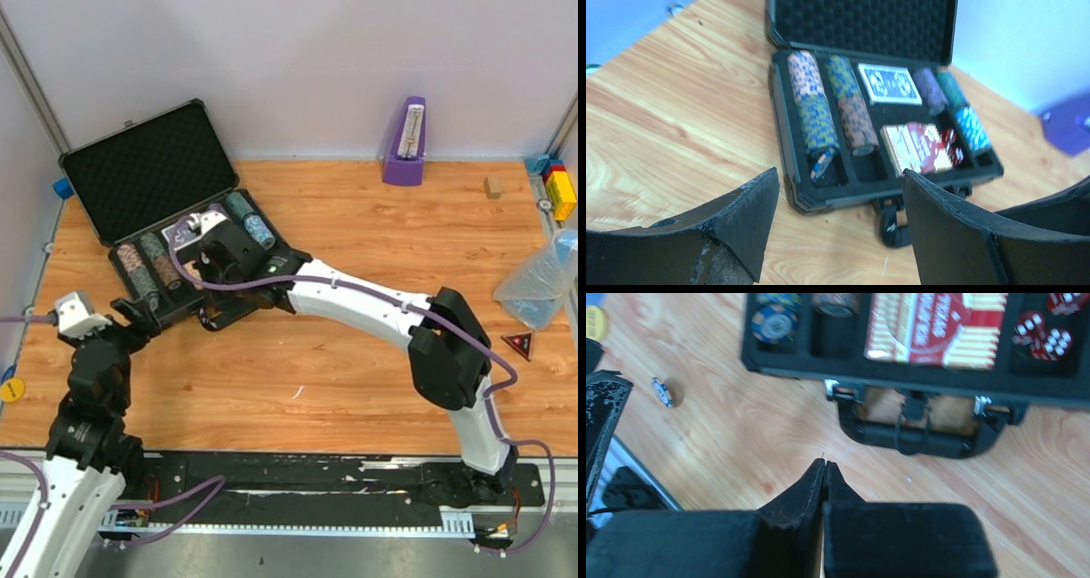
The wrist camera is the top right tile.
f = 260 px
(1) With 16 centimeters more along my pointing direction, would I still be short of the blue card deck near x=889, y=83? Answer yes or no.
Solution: Yes.
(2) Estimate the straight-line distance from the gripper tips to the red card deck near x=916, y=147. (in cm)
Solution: Distance is 19.8 centimeters.
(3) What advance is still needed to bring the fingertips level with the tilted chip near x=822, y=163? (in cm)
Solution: Something like 7.1 centimeters.
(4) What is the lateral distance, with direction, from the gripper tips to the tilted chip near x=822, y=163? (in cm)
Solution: Maybe 1.9 centimeters left.
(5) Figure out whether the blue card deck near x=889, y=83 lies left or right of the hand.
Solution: Right.
